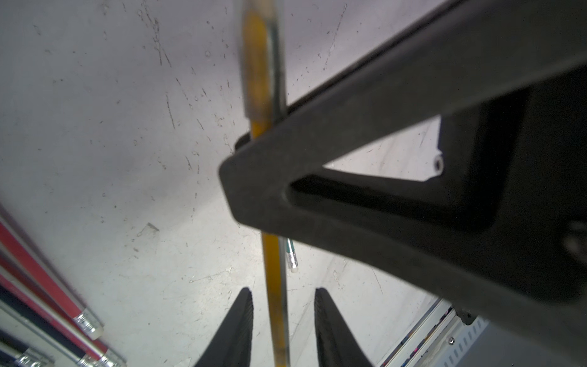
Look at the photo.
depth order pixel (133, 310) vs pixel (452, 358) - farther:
Pixel (452, 358)
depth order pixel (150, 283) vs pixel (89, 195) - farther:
Pixel (150, 283)
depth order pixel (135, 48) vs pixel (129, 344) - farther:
Pixel (129, 344)
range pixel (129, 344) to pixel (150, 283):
4.4 centimeters
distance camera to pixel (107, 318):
14.0 centimeters
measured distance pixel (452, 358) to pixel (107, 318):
41.6 centimeters
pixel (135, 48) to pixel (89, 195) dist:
9.0 centimeters
